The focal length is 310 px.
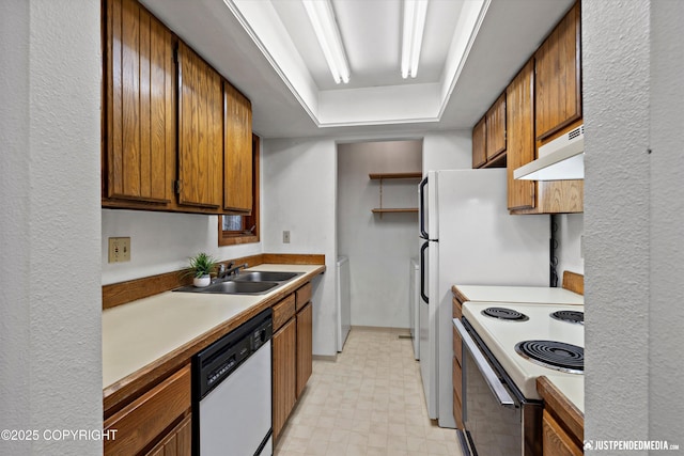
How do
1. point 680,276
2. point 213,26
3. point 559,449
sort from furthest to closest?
point 213,26, point 559,449, point 680,276

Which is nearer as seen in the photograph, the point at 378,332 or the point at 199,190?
the point at 199,190

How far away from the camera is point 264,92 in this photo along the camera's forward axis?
7.01 feet

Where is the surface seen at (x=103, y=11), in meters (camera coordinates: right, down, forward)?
(-0.83, -0.75, 1.09)

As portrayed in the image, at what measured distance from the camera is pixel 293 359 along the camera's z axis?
2.12m

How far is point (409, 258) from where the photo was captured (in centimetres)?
389

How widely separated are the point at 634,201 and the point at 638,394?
25cm

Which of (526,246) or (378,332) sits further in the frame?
(378,332)

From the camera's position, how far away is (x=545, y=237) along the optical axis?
2010 mm

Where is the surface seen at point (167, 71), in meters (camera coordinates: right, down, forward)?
(-0.79, -0.71, 1.43)

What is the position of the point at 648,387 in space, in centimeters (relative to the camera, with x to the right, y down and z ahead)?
(38, 20, 39)

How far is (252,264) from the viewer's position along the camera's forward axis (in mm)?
2959

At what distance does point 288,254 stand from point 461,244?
1.74 metres

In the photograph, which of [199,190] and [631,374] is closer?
[631,374]

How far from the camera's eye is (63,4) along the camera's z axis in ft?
1.65

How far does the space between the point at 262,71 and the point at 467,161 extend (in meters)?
2.00

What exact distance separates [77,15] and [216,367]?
3.60ft

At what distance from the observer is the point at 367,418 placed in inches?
85.9

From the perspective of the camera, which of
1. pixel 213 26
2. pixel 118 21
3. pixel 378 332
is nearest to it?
pixel 118 21

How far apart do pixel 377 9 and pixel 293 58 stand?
25.8 inches

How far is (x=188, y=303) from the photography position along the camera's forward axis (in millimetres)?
1535

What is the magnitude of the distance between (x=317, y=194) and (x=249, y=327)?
1.89 metres

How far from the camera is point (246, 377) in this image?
4.67 ft
